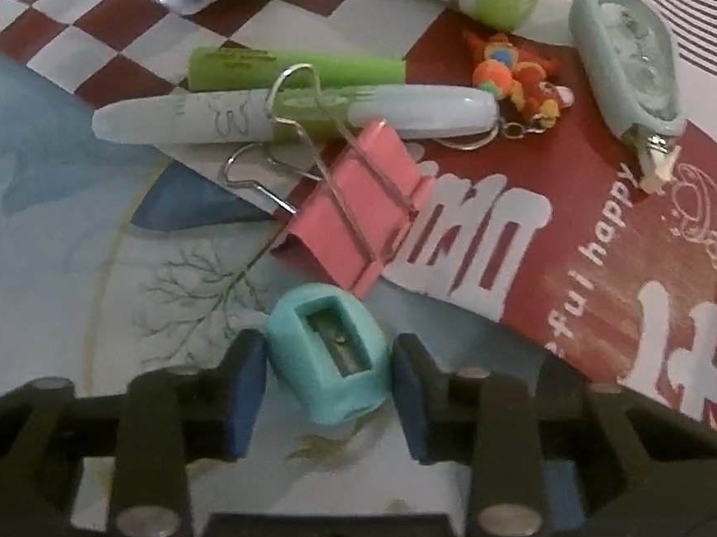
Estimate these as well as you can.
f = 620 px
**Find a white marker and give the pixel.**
(298,109)

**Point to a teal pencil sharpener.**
(330,366)

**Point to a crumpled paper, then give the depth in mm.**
No crumpled paper visible.

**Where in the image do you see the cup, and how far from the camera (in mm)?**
Not in frame.

